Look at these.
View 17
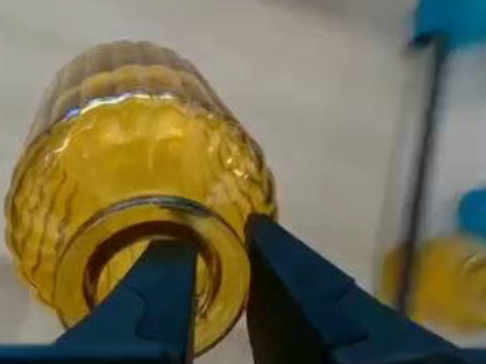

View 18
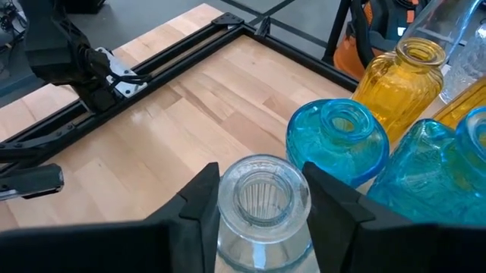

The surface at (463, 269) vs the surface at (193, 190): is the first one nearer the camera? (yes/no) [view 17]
no
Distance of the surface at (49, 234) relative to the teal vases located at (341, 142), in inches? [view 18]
Between the teal vases located at (341, 142) and the surface at (49, 234), the distance is 5.9 inches.
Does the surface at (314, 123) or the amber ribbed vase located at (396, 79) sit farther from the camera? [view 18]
When the surface at (314, 123) and the amber ribbed vase located at (396, 79) are compared by camera distance, the farther is the amber ribbed vase located at (396, 79).
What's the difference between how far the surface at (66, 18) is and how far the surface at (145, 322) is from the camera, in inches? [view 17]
Relative to the camera, the surface at (66, 18) is deeper than the surface at (145, 322) by 9.0 inches.
